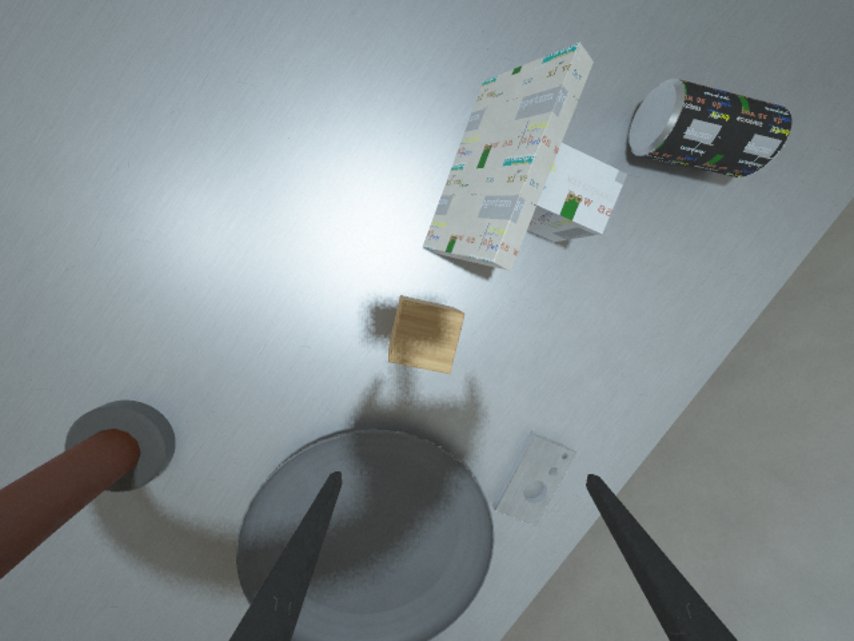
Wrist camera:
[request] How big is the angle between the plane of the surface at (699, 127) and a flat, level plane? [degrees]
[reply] 26 degrees
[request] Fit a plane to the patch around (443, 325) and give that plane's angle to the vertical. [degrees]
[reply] 90 degrees
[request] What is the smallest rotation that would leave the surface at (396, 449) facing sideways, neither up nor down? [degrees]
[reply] 75 degrees
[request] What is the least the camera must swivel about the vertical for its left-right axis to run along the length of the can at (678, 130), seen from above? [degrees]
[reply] 9 degrees
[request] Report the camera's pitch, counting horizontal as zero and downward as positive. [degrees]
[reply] 79 degrees
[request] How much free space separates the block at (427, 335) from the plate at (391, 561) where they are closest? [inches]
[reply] 3 inches
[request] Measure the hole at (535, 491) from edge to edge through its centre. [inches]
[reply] 1 inch
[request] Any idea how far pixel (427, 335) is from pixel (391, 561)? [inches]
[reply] 11 inches
